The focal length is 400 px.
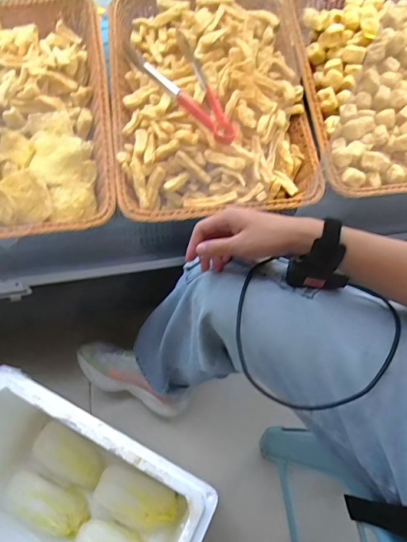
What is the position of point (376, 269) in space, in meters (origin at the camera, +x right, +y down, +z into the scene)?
(0.192, -0.002, 0.444)

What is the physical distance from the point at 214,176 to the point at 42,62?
351 mm

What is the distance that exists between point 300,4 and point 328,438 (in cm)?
83.4

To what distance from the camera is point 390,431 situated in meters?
0.434

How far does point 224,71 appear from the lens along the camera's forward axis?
71.4cm

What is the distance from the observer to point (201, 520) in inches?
24.80

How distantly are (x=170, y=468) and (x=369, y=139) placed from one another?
68.0 cm

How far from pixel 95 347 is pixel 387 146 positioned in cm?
74.1

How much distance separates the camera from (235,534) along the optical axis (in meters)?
0.882

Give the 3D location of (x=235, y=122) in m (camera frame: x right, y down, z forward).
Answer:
(0.053, -0.252, 0.678)

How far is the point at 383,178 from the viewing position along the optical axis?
0.741 metres

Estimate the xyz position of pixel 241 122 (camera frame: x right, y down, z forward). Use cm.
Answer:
(6.5, -25.2, 67.9)

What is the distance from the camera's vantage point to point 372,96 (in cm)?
76.5

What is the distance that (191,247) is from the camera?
1.708 ft

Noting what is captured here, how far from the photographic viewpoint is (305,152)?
2.348 feet

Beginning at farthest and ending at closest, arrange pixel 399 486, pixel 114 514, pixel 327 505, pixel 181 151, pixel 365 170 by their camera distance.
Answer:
pixel 327 505, pixel 114 514, pixel 365 170, pixel 181 151, pixel 399 486

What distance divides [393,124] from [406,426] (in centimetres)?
58.6

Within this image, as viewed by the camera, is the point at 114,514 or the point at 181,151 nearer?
the point at 181,151

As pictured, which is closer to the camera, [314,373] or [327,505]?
[314,373]

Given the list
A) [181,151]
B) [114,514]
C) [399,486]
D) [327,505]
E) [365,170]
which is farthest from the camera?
[327,505]

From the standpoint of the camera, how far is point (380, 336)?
44.5 centimetres

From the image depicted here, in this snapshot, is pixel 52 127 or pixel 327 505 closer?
pixel 52 127

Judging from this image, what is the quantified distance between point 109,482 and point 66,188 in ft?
1.927
